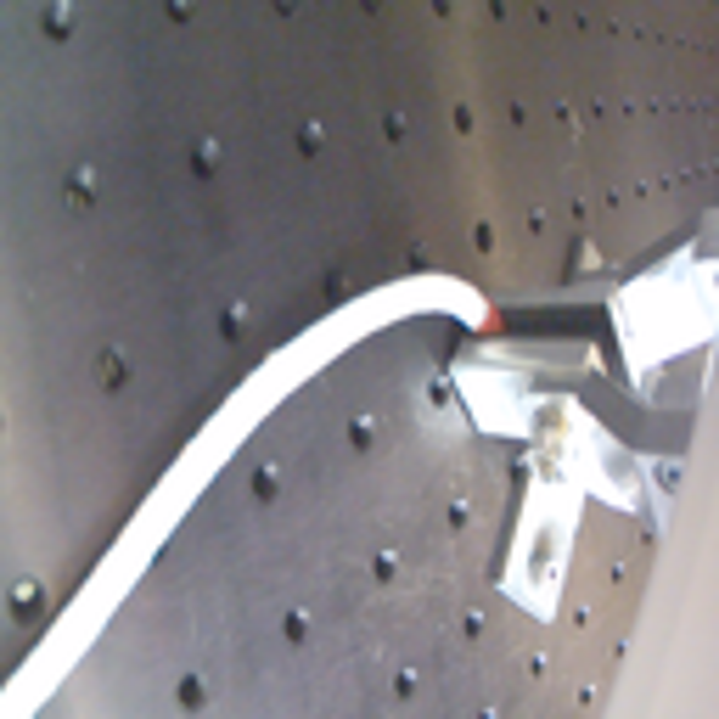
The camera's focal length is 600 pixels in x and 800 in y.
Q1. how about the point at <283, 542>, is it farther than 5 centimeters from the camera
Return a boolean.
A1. True

